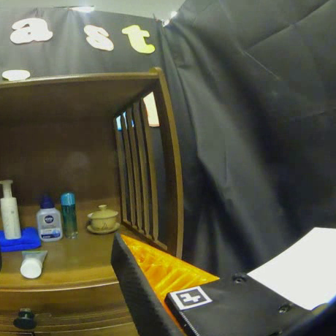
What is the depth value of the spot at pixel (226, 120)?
1.169 metres

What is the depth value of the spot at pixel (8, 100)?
0.348 metres

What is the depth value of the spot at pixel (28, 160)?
0.592 metres

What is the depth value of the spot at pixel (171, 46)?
1.525 metres

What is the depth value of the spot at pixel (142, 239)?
0.565 metres

